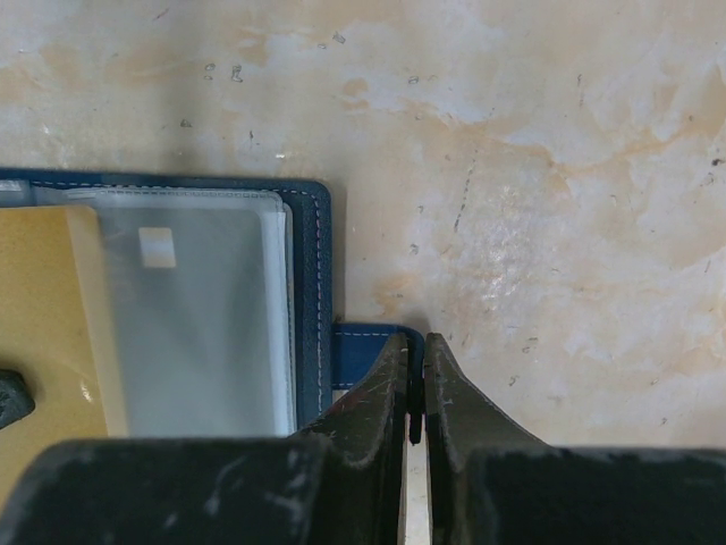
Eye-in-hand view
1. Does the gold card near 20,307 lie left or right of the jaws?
left
